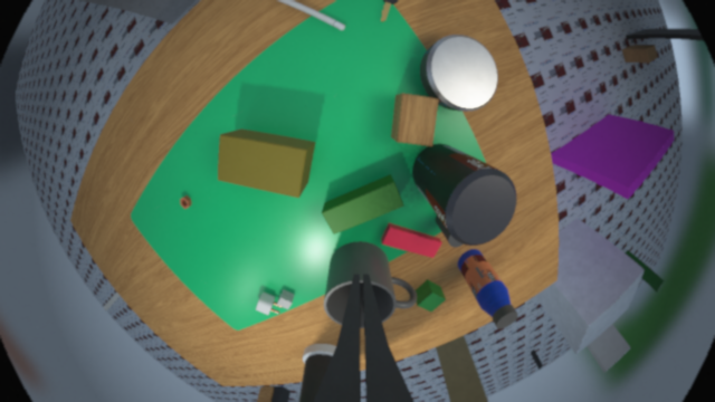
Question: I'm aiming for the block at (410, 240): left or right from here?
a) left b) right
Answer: b) right

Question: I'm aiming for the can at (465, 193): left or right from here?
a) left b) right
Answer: b) right

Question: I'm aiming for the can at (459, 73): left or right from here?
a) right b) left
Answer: a) right

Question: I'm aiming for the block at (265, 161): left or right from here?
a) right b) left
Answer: b) left

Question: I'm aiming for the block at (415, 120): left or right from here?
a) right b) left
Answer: a) right

